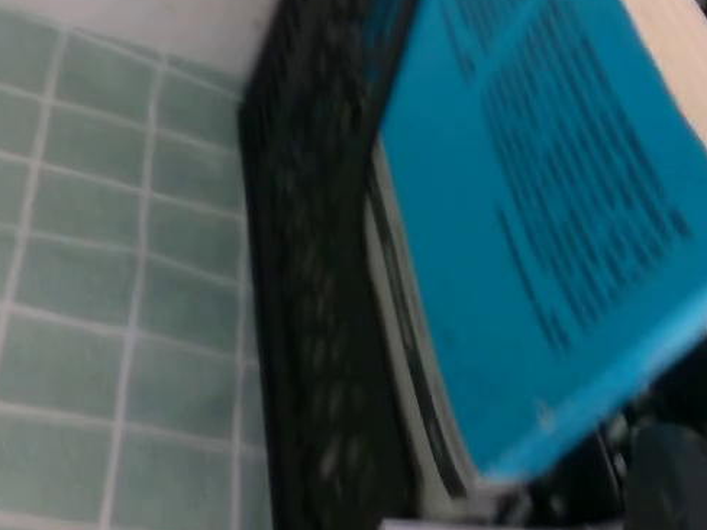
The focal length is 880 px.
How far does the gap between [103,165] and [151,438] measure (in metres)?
0.140

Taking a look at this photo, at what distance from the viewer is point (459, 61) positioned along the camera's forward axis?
250mm

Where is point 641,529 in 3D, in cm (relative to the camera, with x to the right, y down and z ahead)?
(3.6, 3.3, 11.2)

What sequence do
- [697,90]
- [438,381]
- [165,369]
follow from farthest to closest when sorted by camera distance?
[165,369]
[438,381]
[697,90]

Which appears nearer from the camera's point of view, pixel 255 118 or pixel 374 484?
pixel 374 484

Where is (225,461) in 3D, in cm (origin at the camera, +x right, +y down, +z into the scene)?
(-5.1, 7.8, 35.3)

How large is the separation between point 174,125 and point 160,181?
4.0cm

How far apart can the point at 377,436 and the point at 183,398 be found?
0.113 metres

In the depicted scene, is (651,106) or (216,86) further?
(216,86)

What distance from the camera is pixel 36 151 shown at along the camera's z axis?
404 mm

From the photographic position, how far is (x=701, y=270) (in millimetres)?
166

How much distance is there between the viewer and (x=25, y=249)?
368 mm

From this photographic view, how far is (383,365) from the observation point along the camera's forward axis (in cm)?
28.1

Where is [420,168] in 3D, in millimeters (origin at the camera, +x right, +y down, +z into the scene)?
(21, -30, 271)

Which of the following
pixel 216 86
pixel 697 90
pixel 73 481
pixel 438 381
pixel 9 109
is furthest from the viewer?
pixel 216 86

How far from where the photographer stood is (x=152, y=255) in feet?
1.302

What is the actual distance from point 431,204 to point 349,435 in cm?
8.6

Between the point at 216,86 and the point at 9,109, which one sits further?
the point at 216,86

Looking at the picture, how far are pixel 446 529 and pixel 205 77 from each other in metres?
0.308

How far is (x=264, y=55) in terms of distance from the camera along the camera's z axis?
0.439m

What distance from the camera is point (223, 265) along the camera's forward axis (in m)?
0.412

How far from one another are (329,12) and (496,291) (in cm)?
17.2

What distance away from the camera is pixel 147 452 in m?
0.340
